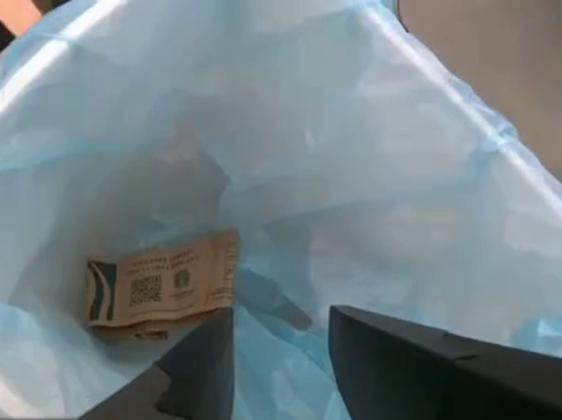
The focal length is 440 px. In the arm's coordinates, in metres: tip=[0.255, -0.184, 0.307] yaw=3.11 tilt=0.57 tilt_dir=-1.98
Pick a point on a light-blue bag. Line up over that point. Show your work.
Light-blue bag: at (434, 238)
Spot straight below the gripper: (172, 323)
Offset right in the image: about 0.080 m
Offset up in the image: about 0.033 m
Image right, in the arm's axes = (cos(yaw), sin(yaw)) = (cos(3.11), sin(3.11)) = (-1.000, 0.032)
Image up, in the arm's axes = (-sin(yaw), cos(yaw)) = (-0.032, -1.000)
Move = offset right * image right + offset up * image up = 0.080 * (-1.000, 0.032) + 0.033 * (-0.032, -1.000) = (-0.081, -0.030) m
New position = tip + move = (0.255, -0.184) + (-0.081, -0.030) = (0.174, -0.214) m
Distance to move = sqrt((-0.081)^2 + (-0.030)^2) = 0.086 m
Lined up already (within 0.02 m)? 0.086 >= 0.02, so no
